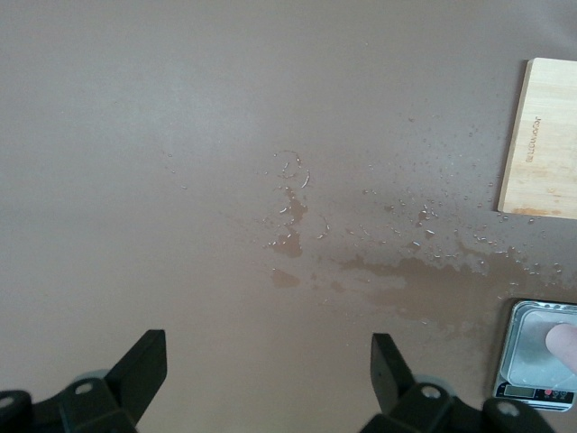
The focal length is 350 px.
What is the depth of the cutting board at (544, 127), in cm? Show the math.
True size ≈ 24.0 cm
Endpoints: (537, 215), (550, 60)
Size in pixels = √((550 - 537)² + (215 - 60)²) = 156 px
Depth = focal length · true size / size in pixels = 350 · 24.0 / 156 = 53.8 cm
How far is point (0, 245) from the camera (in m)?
0.591
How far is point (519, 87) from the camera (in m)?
0.547
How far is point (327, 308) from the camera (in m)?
0.614
